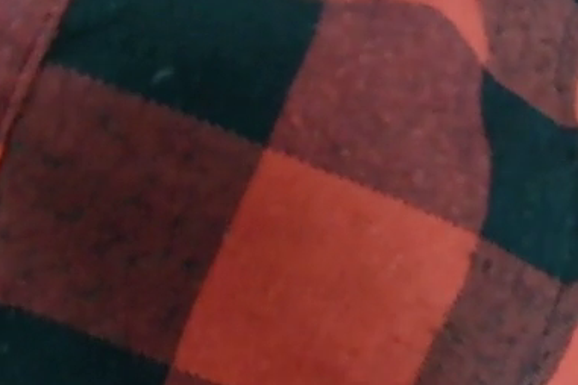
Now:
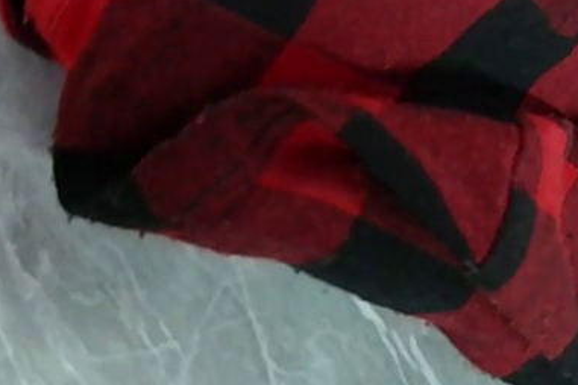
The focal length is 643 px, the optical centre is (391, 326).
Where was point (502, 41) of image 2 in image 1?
out of view
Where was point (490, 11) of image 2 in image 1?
out of view
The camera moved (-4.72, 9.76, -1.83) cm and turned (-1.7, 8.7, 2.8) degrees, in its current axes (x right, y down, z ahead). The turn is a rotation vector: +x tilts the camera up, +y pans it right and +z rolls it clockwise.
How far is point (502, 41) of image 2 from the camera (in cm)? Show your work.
Match in image 1: out of view, so can't triangulate
Estimated depth ≈ 14.6 cm
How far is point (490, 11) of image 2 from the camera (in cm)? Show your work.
Match in image 1: out of view, so can't triangulate
Estimated depth ≈ 13.7 cm
